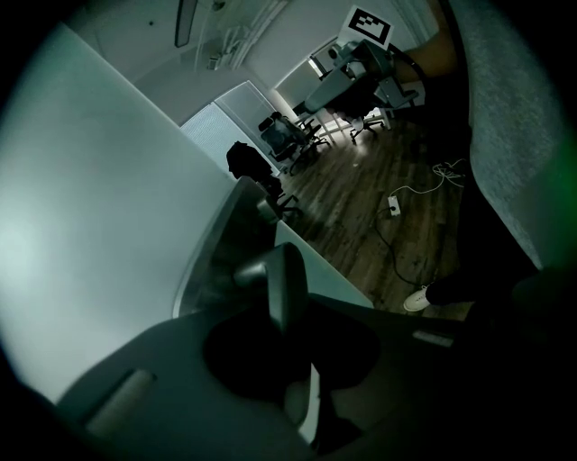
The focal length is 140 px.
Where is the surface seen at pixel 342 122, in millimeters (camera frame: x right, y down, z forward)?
(1083, -2117, 2224)

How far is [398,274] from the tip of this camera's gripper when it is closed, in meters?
0.955

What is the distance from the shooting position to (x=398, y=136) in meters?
1.283

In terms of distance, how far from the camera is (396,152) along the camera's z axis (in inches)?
47.09

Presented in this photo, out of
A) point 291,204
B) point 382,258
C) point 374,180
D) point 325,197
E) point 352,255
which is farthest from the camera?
point 291,204

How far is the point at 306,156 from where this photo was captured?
2561mm

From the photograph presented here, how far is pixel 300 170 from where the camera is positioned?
7.995 ft

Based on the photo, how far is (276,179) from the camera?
165.3cm

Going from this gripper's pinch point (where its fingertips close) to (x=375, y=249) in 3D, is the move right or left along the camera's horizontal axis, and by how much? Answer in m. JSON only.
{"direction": "right", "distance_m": 0.636}

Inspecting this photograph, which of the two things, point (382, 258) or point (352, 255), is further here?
point (352, 255)

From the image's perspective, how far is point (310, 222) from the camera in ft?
4.965

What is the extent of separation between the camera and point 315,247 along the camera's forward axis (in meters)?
1.282

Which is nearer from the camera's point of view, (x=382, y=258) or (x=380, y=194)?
(x=382, y=258)

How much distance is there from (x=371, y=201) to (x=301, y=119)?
236.3 centimetres

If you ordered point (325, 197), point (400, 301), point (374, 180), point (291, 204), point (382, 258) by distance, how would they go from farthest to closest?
point (291, 204) → point (325, 197) → point (374, 180) → point (382, 258) → point (400, 301)

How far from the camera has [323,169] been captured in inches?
77.08

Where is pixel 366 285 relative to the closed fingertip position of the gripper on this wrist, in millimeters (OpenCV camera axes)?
(524, 349, 696)

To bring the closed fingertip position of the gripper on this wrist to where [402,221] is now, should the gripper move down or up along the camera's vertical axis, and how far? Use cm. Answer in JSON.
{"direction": "up", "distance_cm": 9.4}

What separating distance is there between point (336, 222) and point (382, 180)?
64.8cm

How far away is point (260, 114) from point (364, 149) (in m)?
2.406

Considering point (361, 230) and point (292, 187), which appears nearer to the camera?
point (361, 230)

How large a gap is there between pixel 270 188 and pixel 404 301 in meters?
1.667

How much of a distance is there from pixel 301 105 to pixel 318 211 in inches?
103.71

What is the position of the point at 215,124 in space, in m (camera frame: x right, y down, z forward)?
(-1.420, -2.015, 2.078)

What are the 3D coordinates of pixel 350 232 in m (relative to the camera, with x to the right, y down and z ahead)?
(0.537, 0.048, 1.113)

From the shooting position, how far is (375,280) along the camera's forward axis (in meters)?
0.787

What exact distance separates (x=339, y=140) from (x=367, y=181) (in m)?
1.448
